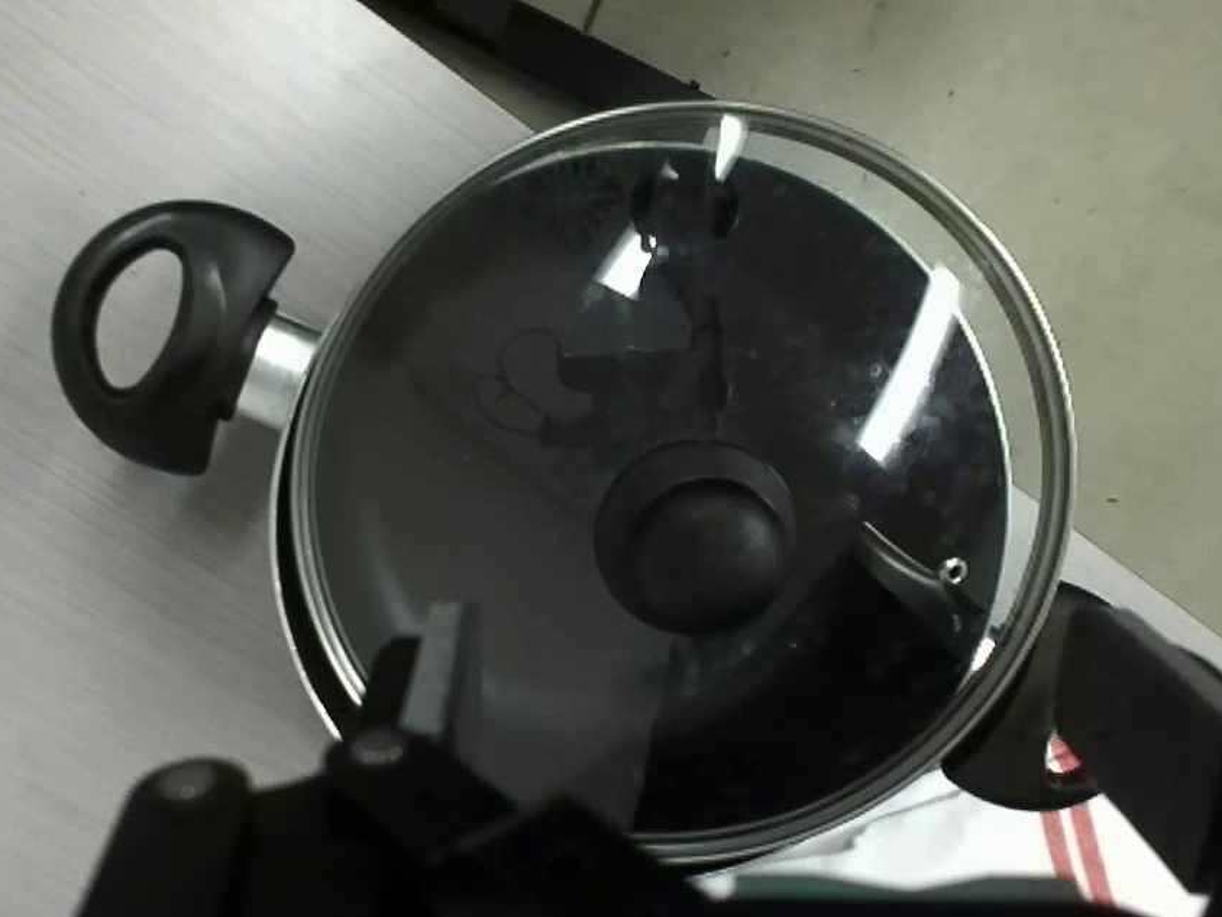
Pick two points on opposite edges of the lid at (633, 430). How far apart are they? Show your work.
Actual size: about 24.3 cm
Endpoints: (376, 272), (1013, 665)
Size in the image = sqrt((1013 - 376)^2 + (665 - 272)^2) = 748 px
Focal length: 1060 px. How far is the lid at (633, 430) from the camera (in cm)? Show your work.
Distance from the camera = focal length * actual size / size in the image = 1060 * 24.3 / 748 = 34.4 cm
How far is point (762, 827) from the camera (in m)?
0.371
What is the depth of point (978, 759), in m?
0.371
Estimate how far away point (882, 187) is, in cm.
31.8
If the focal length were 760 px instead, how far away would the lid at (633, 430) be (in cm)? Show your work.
Distance from the camera = focal length * actual size / size in the image = 760 * 24.3 / 748 = 24.7 cm
